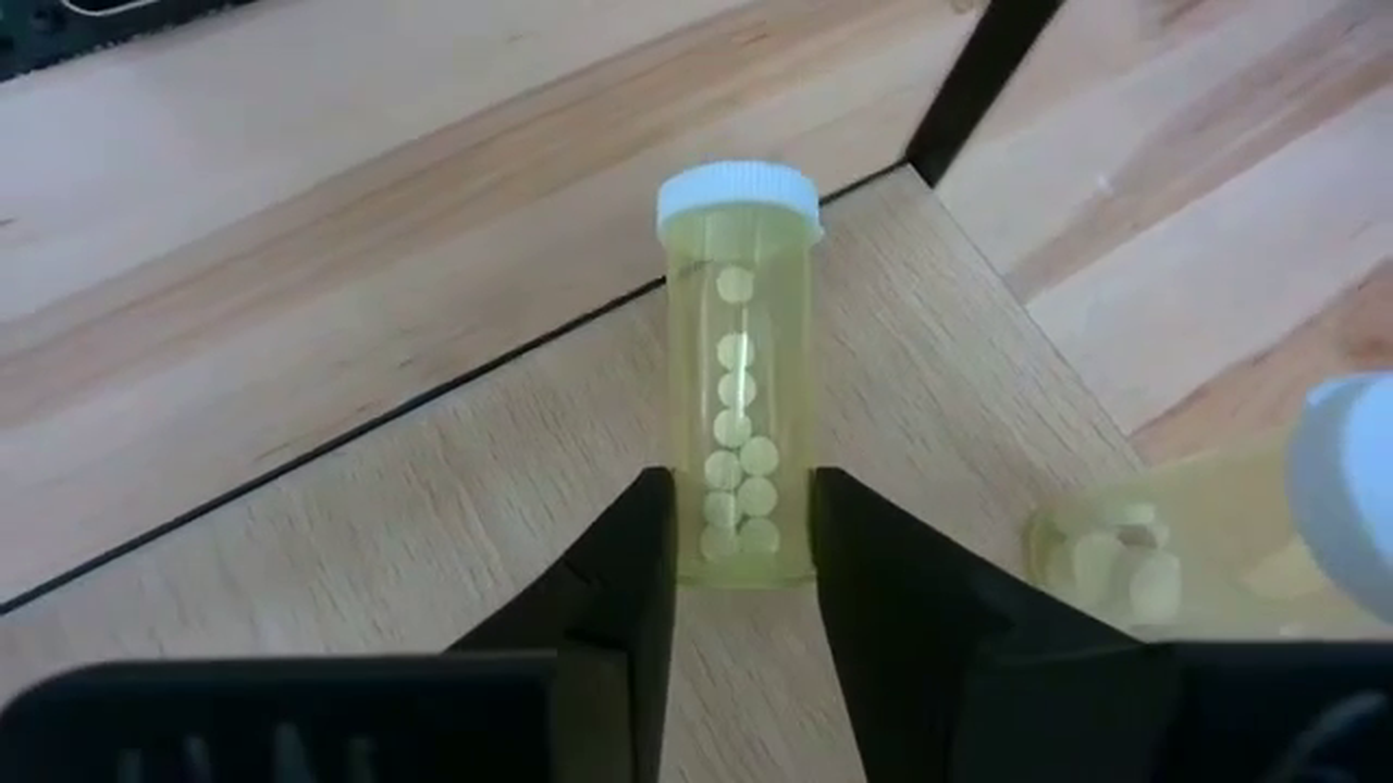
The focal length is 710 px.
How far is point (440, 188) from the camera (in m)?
0.186
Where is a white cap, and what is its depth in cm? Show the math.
Position in the image: (1341, 438)
Edge pixels: (1339, 379), (1339, 586)
Size in the image = 586 - 379 = 207 px
Physical size ~ 2.1 cm
Depth = focal length * physical size / size in the image = 710 * 2.1 / 207 = 7.2 cm
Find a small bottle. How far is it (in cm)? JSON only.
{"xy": [1230, 547], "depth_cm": 8.5}
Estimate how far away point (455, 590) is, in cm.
11.2
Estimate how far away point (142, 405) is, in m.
0.160
